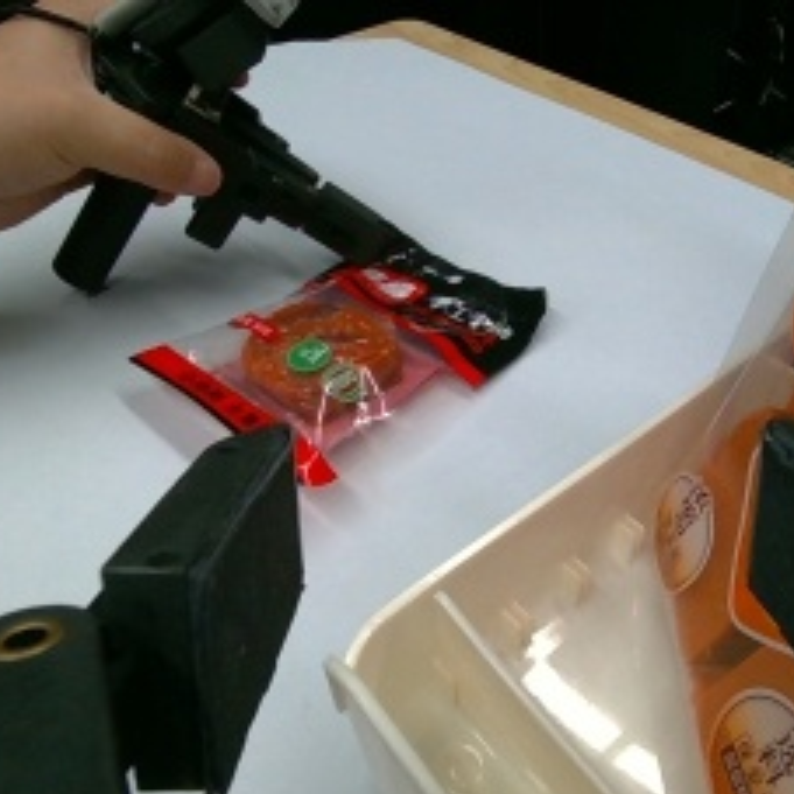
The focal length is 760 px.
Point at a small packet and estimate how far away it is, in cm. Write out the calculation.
Pixel: (320, 358)
Edges: (222, 422), (529, 288)
Size in pixels = √((529 - 222)² + (422 - 288)²) = 335 px
Physical size ≈ 14.6 cm
Distance = focal length × physical size / size in pixels = 760 × 14.6 / 335 = 33.1 cm
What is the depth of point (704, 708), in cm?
19.0
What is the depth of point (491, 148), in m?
0.472
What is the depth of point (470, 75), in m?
0.552
